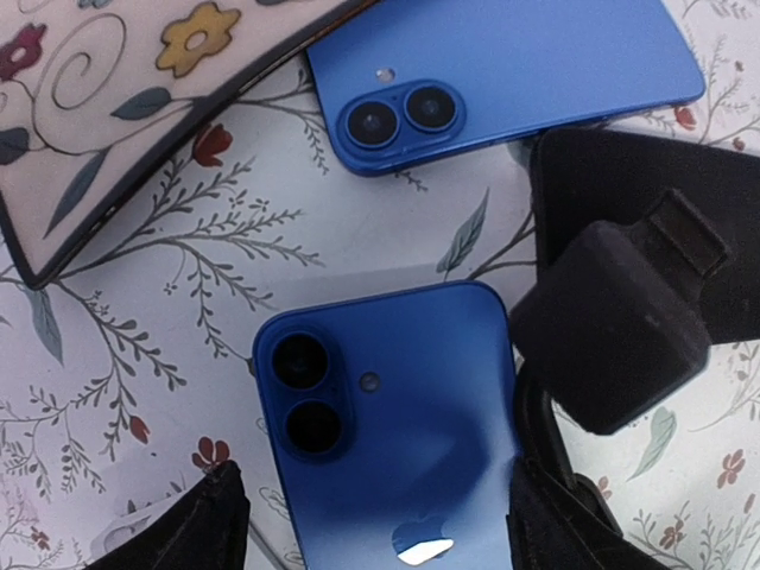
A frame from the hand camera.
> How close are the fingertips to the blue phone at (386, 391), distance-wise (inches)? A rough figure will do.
1 inch.
